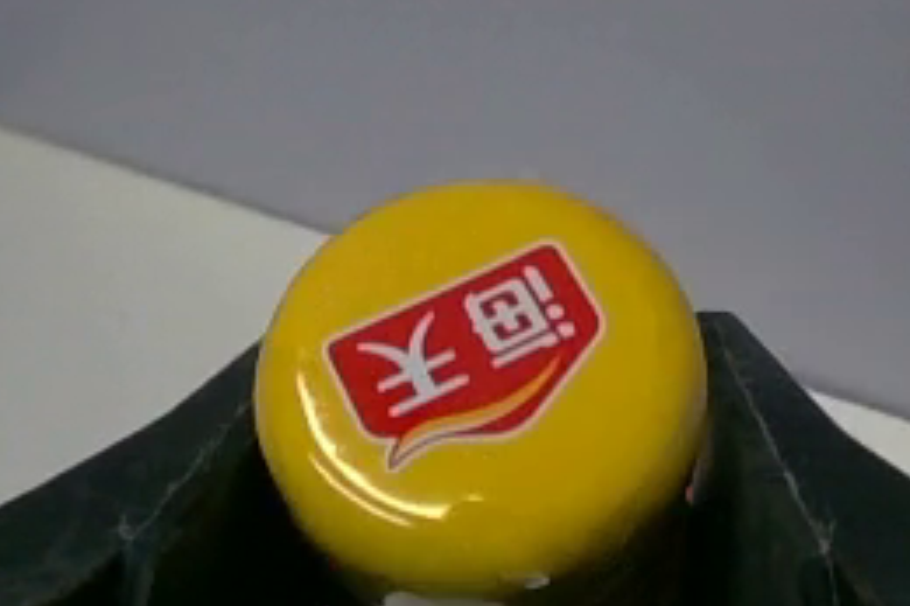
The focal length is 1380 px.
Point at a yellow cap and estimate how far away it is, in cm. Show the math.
Position in the image: (481, 362)
Edge pixels: (257, 388), (701, 388)
Span in the image = 701 − 257 = 444 px
True span ≈ 3.3 cm
Distance = focal length × true span ÷ span in the image = 1380 × 3.3 ÷ 444 = 10.3 cm
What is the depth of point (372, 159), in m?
0.535
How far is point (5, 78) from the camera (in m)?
0.614
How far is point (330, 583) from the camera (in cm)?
11.0
